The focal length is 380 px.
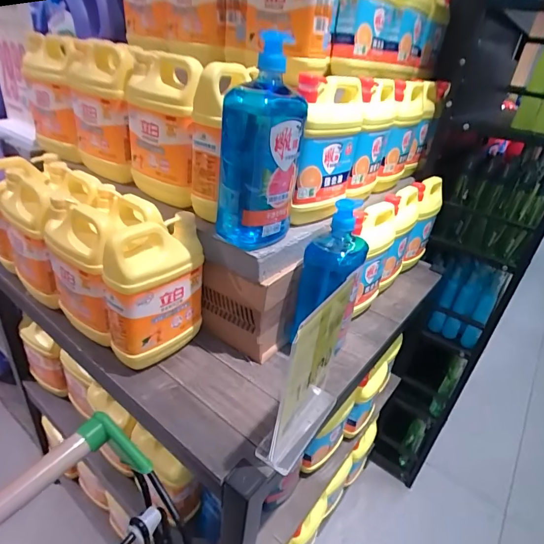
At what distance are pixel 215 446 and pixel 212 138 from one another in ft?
1.370

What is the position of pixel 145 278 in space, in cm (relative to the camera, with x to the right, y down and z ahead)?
(-16.8, 0.9, 50.0)

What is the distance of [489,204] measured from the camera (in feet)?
3.080

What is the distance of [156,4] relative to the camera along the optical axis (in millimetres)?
763

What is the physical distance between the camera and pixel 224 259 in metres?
0.580

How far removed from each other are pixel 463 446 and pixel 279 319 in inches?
51.69

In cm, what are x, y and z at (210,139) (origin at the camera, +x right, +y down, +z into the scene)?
(-8.8, -18.8, 53.5)

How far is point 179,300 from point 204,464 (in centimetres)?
23.1

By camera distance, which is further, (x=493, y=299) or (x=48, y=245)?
(x=493, y=299)

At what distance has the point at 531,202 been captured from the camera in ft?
2.907

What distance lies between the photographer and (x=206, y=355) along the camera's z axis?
2.084ft

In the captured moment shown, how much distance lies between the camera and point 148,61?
23.44 inches

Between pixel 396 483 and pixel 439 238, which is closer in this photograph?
pixel 439 238

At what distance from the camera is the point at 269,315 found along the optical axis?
0.609m

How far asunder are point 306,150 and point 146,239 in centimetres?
26.5

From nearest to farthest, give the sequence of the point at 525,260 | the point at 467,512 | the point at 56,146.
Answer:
the point at 56,146
the point at 525,260
the point at 467,512

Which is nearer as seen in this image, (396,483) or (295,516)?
(295,516)

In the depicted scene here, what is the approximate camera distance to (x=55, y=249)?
1.884 feet

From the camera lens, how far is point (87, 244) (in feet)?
1.785

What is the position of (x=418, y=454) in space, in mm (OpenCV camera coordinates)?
(519, 646, 1336)

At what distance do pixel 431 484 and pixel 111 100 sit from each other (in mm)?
1560

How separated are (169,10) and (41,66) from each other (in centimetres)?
27.0

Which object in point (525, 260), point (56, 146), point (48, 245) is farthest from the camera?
point (525, 260)
